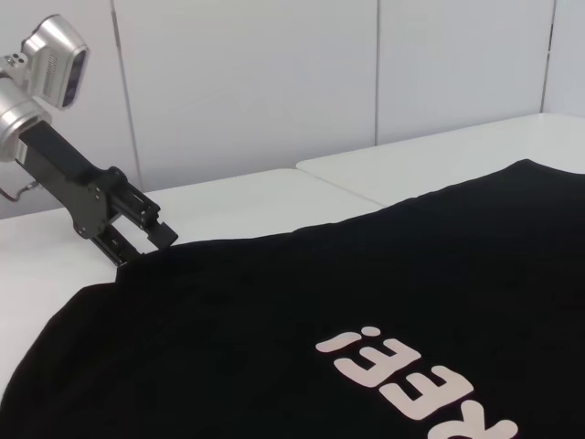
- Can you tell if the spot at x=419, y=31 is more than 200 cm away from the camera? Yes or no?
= No
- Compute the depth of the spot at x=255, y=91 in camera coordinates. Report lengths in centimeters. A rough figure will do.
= 82
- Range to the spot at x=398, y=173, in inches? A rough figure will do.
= 31
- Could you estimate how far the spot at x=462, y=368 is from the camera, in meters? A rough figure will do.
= 0.37
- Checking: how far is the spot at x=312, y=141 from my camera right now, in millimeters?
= 893
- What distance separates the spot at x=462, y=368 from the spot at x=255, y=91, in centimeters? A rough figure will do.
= 56
